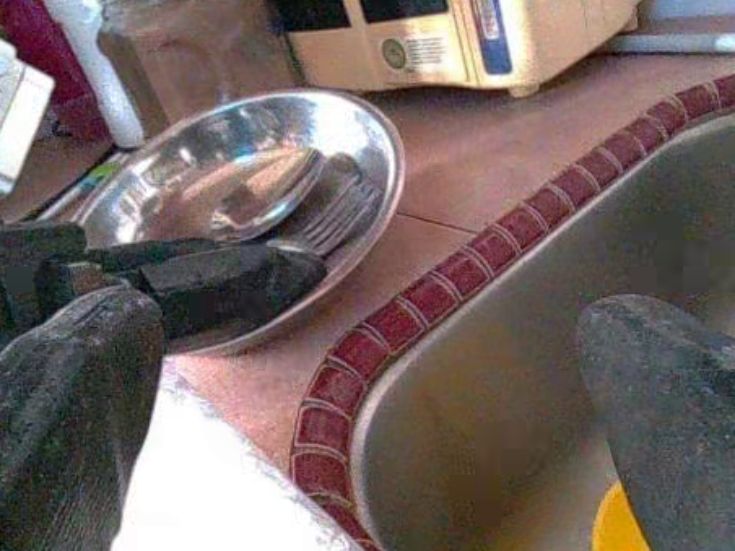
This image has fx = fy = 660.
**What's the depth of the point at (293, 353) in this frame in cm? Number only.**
25.8

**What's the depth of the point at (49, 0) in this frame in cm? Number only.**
54.9

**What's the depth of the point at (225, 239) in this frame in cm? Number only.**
28.1

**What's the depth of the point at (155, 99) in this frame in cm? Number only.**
47.0

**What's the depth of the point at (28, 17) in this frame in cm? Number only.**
64.1

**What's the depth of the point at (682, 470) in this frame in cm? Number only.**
7.6

